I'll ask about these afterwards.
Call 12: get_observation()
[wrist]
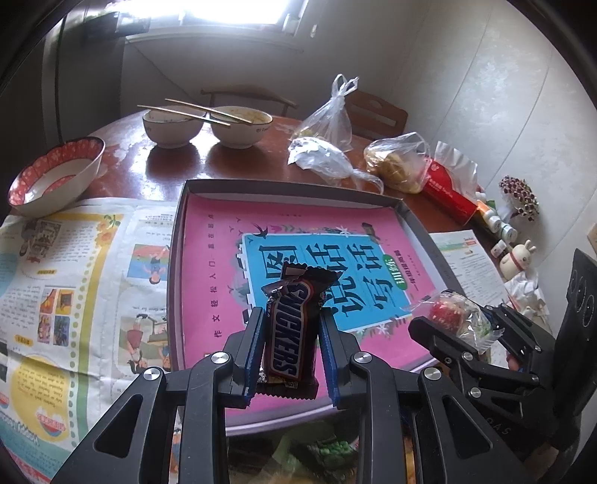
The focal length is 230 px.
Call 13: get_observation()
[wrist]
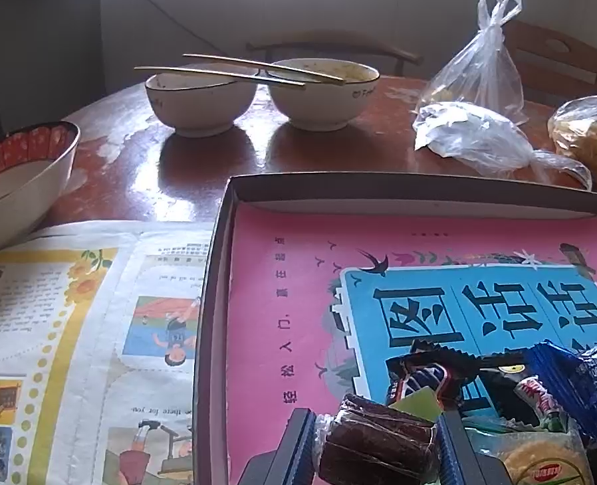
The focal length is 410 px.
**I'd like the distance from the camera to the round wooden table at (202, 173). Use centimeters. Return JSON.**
{"result_cm": 33.2}

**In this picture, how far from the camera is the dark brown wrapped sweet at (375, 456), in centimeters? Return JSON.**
{"result_cm": 9.2}

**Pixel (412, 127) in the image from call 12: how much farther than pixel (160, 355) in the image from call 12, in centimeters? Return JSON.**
{"result_cm": 87.2}

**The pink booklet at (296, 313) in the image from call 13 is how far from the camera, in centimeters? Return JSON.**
{"result_cm": 19.2}

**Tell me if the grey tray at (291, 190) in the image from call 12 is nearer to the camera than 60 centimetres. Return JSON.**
{"result": true}

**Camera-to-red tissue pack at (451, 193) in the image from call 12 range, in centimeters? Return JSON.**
{"result_cm": 44.0}

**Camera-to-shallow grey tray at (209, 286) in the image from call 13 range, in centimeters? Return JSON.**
{"result_cm": 17.1}

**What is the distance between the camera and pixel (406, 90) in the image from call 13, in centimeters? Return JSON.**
{"result_cm": 55.9}

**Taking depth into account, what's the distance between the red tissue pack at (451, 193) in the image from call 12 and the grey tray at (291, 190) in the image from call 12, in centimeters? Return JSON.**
{"result_cm": 42.2}

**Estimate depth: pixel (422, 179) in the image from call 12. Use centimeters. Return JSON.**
{"result_cm": 42.8}

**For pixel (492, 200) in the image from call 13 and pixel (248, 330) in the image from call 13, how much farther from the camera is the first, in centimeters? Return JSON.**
{"result_cm": 7.5}

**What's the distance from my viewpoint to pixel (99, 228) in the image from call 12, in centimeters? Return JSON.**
{"result_cm": 18.4}

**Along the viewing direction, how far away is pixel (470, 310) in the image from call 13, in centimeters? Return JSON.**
{"result_cm": 19.5}

